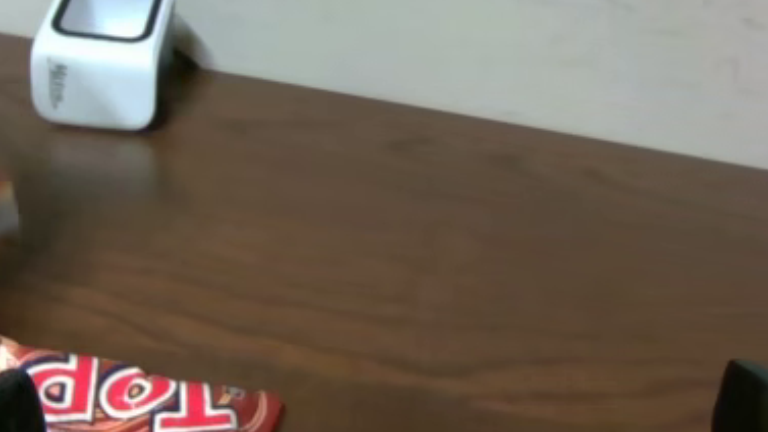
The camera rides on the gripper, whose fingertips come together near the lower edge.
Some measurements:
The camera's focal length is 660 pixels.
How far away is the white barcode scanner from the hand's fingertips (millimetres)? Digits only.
430
